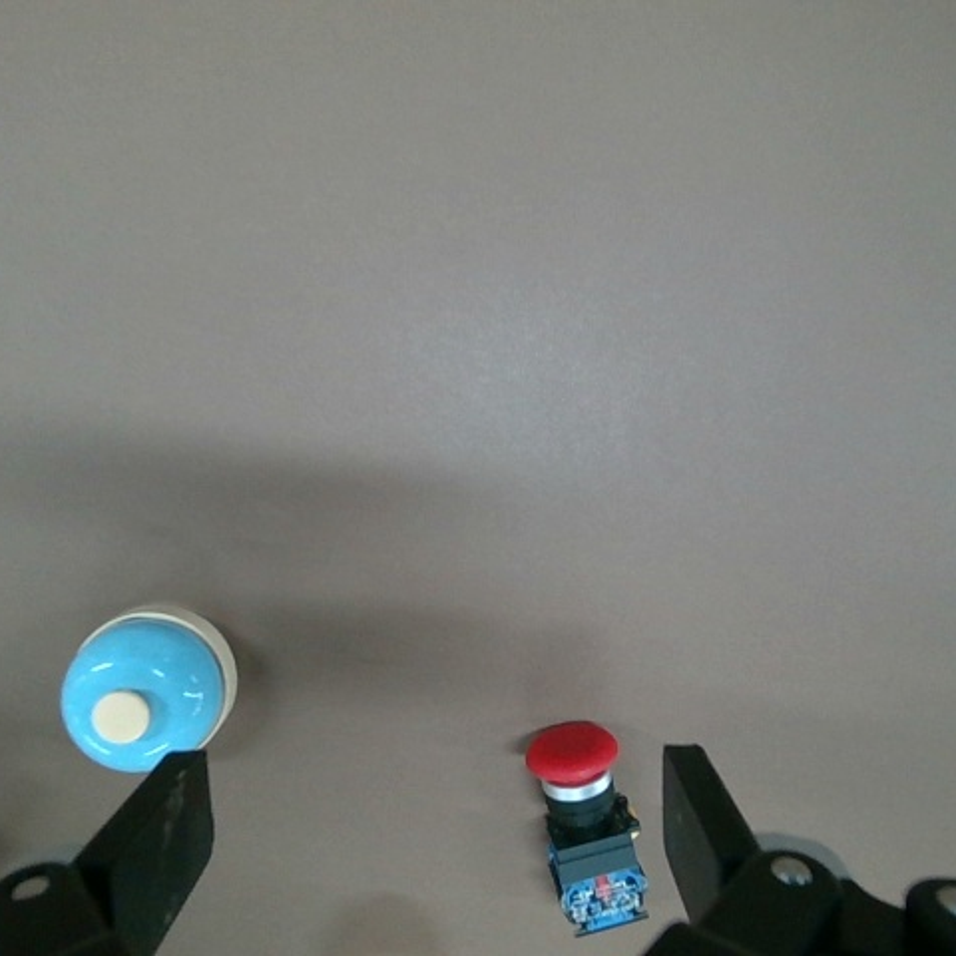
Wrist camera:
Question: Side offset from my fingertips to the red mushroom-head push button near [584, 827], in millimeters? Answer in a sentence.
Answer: The side offset from the fingertips to the red mushroom-head push button near [584, 827] works out to 53 mm right.

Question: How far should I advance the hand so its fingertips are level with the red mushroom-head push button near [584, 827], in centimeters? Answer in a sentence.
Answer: Counting only the direction the gripper points, the red mushroom-head push button near [584, 827] is ahead of the jaw tips by 14.1 cm.

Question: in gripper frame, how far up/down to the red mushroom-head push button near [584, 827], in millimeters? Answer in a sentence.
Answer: The up/down offset of the red mushroom-head push button near [584, 827] from the tool axis, in gripper coordinates, is 100 mm down.

